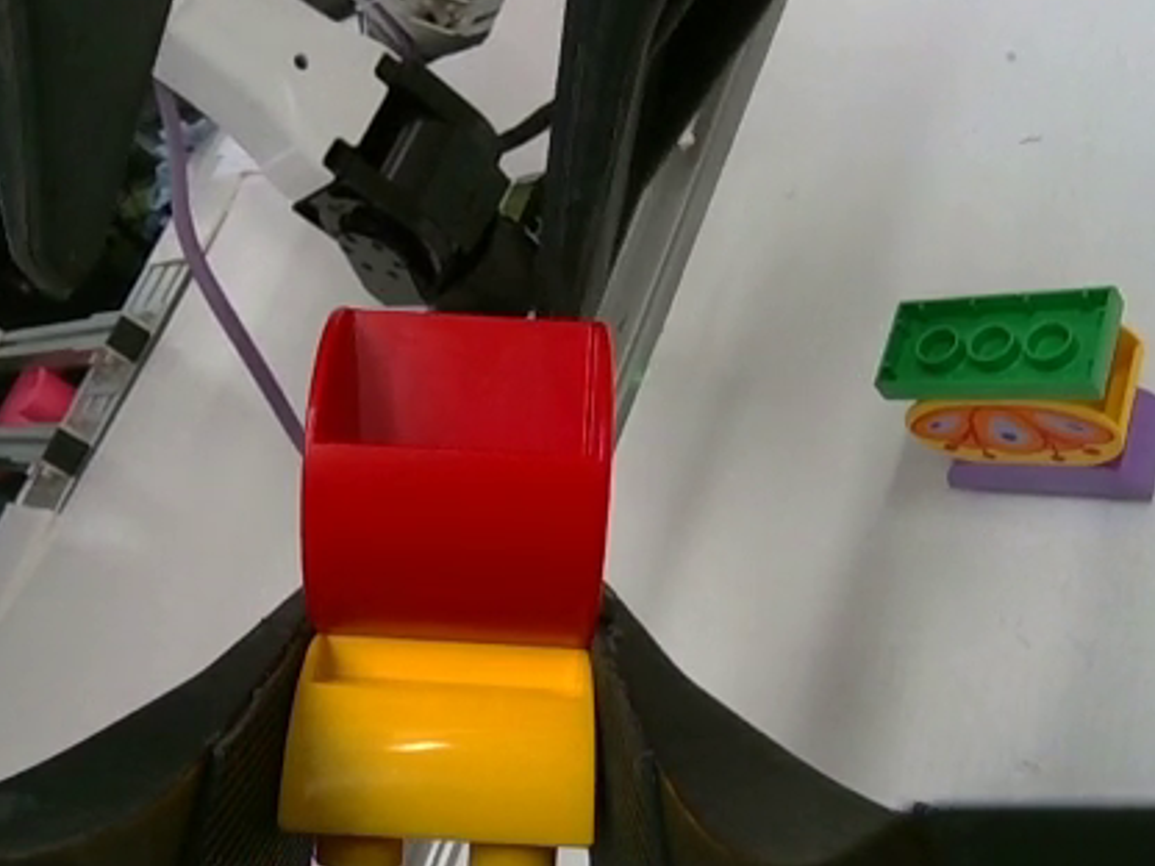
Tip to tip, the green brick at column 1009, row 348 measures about 65 millimeters.
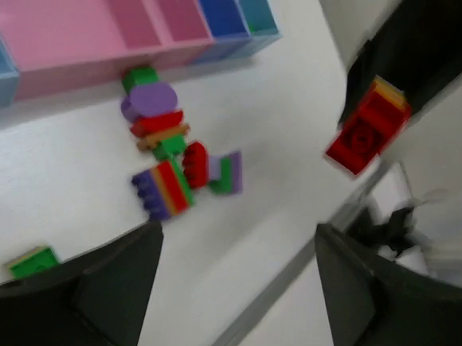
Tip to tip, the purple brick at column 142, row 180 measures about 60 millimeters.
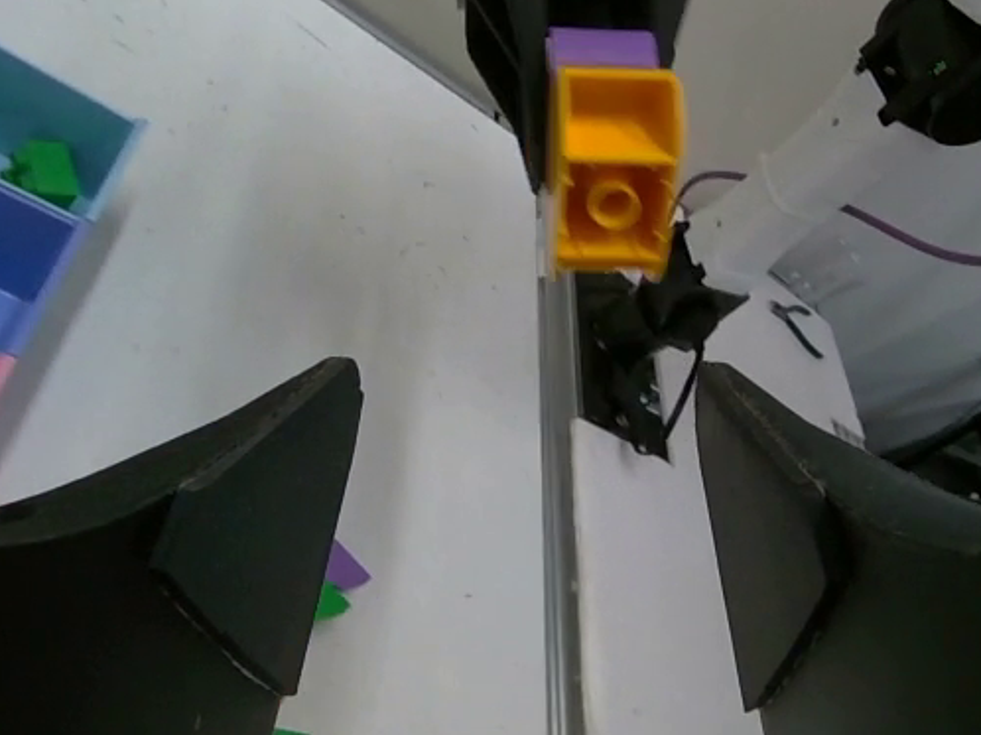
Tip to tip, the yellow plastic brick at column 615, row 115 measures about 56 millimeters.
